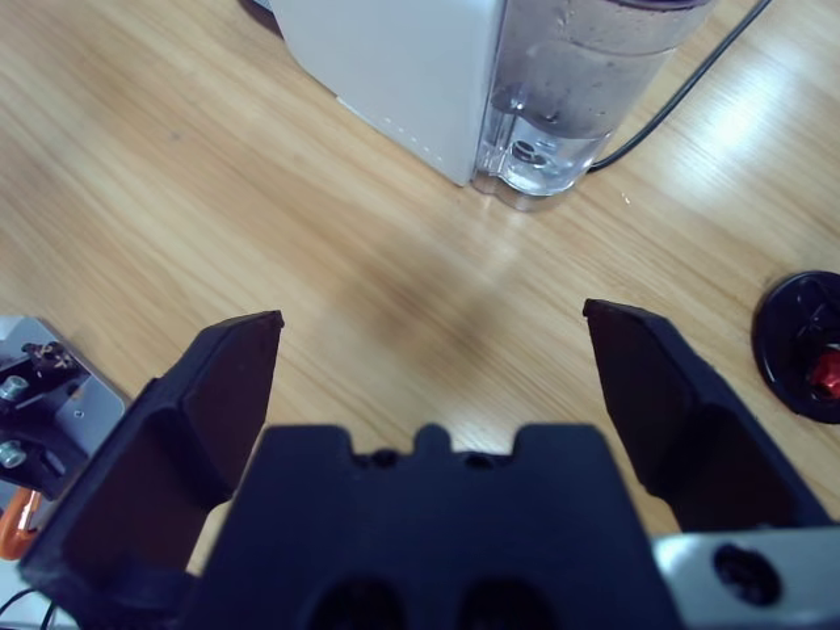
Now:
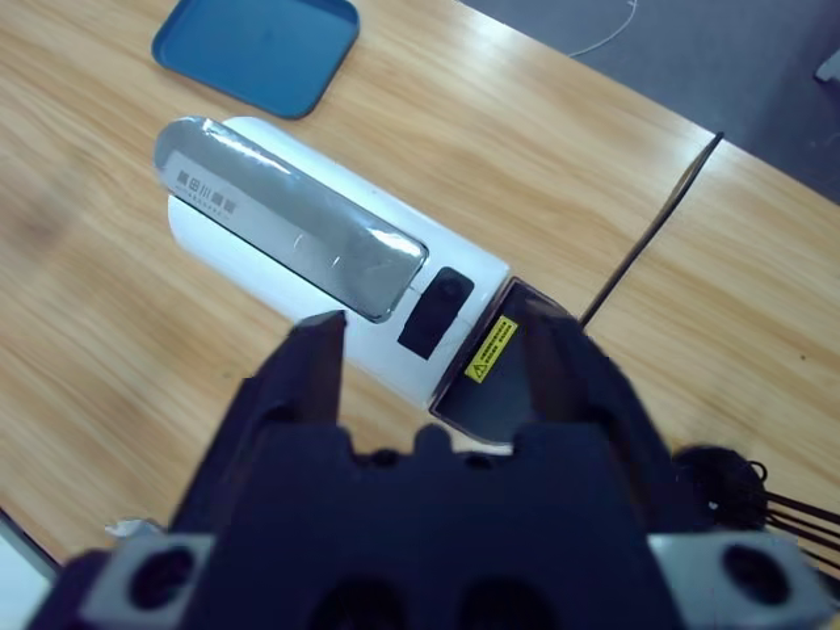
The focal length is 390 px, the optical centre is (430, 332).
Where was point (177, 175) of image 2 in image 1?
out of view
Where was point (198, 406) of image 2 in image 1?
[132, 172]
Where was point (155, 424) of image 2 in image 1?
[69, 193]
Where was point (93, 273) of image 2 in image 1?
[34, 19]
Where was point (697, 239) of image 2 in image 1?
[799, 41]
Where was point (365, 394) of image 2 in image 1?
[368, 174]
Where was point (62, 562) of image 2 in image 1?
out of view
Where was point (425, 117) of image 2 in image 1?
out of view
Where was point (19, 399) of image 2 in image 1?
out of view
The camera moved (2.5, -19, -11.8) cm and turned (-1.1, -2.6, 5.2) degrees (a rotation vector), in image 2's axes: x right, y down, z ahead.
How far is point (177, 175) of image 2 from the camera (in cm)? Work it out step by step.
Same point in image 1: out of view, so can't triangulate
Depth by eye ≈ 21.8 cm
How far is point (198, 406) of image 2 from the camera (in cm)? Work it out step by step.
Same point in image 1: (132, 172)
Lens distortion: small
With the camera's turn undone = (132, 172) rotated by (1.1, 2.6, -5.2) degrees = (144, 195)
Shift in y = 195 − 406 = -211 px
Pixels from centre = 195 − 332 = -137 px
Depth = (focal length × move down − pixels from centre × move ahead) ÷ shift = (390 × (-19) − (-137) × (-11.8)) ÷ (-211) = (-7410 − 1616.6) ÷ (-211) = -9026.6 ÷ (-211) = 42.8 cm
